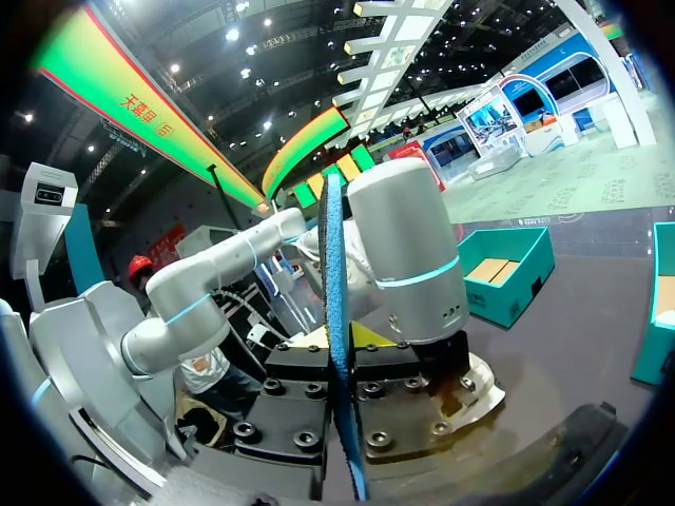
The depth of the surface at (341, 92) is 6.57 m.
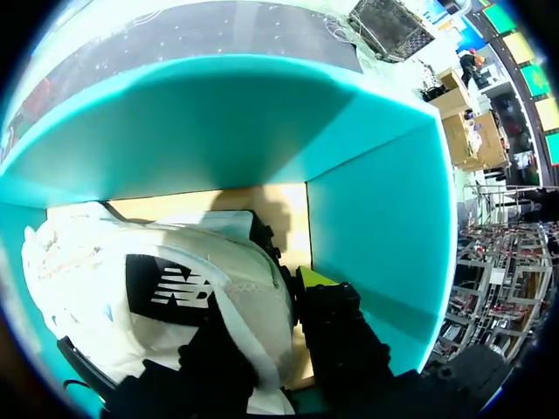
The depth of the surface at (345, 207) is 0.12 m.
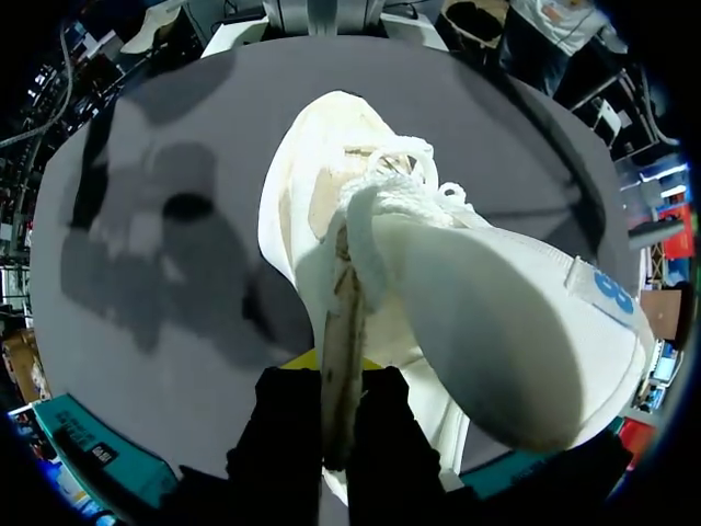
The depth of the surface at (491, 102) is 0.21 m.
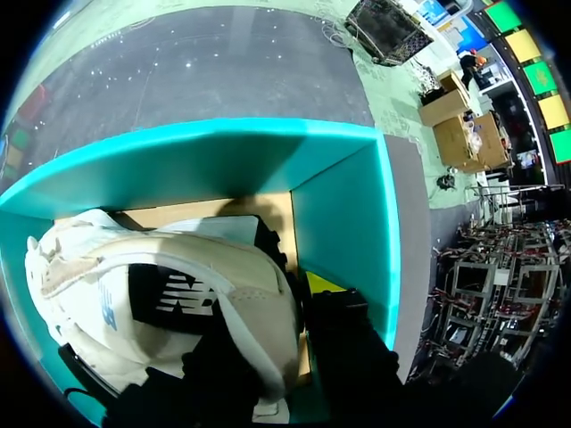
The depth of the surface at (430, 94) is 1.44 m.
